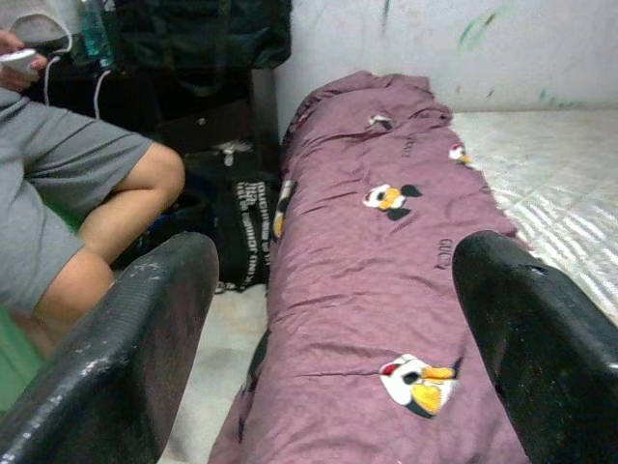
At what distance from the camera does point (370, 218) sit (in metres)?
0.801

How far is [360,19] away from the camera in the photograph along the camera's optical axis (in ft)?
4.223

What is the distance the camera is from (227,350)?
103.2cm

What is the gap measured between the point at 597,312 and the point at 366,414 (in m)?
0.414

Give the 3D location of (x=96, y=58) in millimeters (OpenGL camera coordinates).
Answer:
(-639, 516, -1179)

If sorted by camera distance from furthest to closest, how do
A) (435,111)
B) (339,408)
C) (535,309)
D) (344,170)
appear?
(435,111) → (344,170) → (339,408) → (535,309)

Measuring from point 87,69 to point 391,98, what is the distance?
0.891 metres

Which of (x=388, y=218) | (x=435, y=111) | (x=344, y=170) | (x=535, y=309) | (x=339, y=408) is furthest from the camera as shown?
(x=435, y=111)

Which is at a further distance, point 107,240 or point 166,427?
point 107,240

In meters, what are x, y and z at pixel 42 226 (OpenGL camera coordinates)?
(-0.432, 0.008, -0.639)

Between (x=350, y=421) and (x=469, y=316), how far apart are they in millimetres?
376

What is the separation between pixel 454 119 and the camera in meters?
1.344

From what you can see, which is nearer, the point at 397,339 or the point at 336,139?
the point at 397,339

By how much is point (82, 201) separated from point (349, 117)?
2.443 feet

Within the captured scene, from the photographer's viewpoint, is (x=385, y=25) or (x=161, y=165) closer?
(x=161, y=165)

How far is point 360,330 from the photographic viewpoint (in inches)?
21.43

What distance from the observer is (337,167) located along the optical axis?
0.981 m

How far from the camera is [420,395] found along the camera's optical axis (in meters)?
0.451

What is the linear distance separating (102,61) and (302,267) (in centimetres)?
96.5

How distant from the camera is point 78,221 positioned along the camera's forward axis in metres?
0.865

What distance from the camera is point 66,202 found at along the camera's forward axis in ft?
2.698

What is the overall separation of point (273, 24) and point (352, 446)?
0.963 m

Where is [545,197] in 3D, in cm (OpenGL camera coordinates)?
(51.8, 7.5, -87.3)
